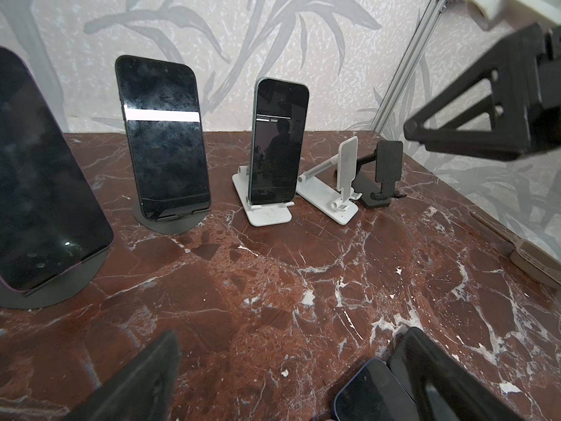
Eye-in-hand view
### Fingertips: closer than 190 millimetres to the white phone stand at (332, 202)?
No

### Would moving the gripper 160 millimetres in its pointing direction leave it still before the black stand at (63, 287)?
No

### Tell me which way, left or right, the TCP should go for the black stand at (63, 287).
Left!

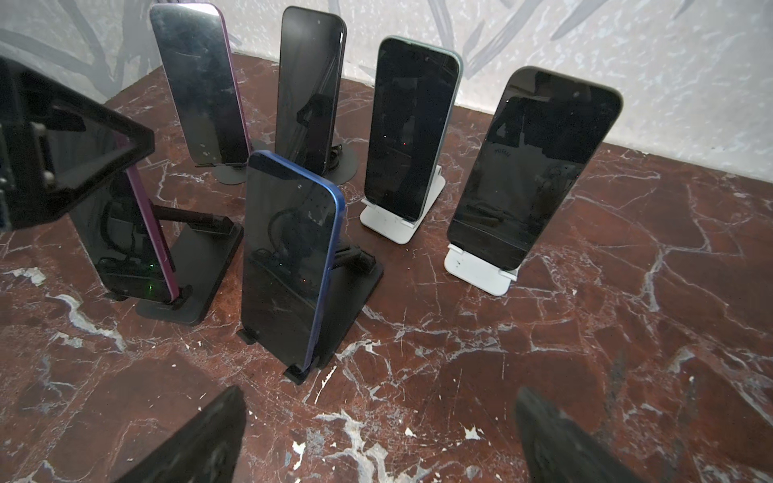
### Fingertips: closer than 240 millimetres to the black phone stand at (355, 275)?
Yes

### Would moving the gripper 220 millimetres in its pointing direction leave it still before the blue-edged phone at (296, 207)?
No

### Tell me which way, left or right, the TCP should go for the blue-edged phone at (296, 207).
Left!

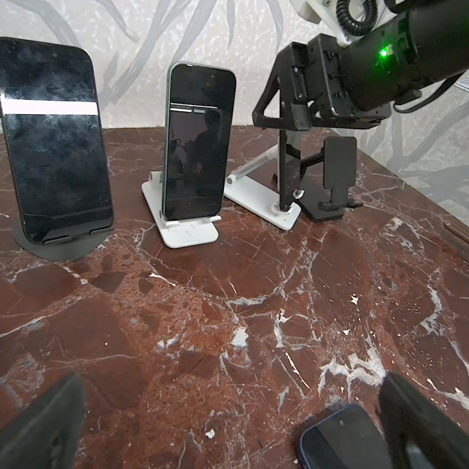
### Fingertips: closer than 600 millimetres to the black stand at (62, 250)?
Yes

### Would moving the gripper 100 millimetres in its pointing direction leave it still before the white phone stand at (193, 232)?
Yes

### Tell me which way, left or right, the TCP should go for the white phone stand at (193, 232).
Left!

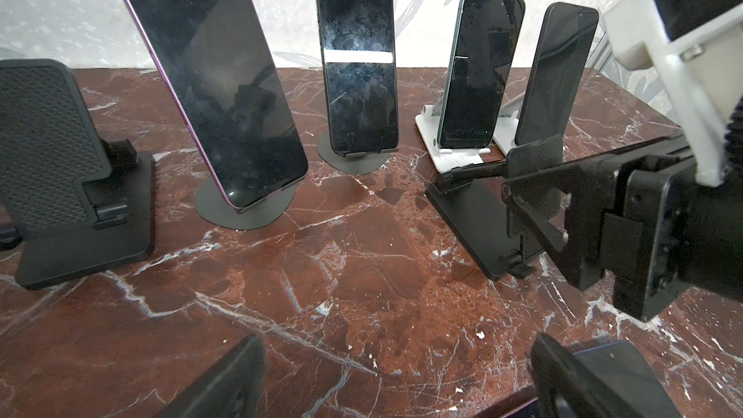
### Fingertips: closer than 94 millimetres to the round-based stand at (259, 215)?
No

